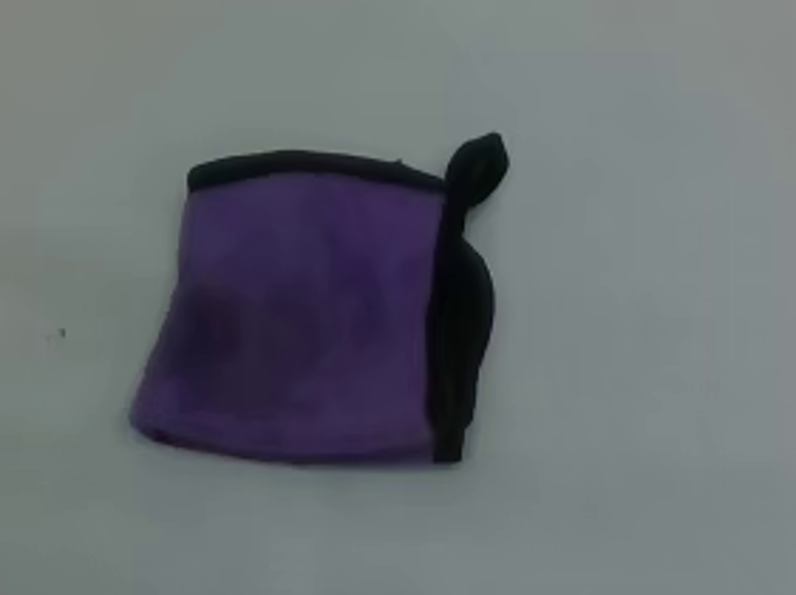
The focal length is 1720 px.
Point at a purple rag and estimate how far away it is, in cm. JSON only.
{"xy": [324, 335], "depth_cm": 58.5}
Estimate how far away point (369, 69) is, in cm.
63.5
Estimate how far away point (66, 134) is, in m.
0.632
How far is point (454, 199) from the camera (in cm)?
60.6
